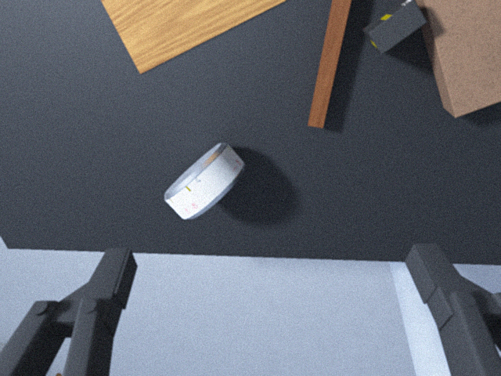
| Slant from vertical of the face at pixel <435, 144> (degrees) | 90 |
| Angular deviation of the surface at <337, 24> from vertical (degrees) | 90 |
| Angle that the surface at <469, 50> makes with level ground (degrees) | 0 |
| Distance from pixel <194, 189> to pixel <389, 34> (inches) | 8 |
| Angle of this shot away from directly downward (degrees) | 31 |
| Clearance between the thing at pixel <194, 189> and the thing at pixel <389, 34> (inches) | 6 |
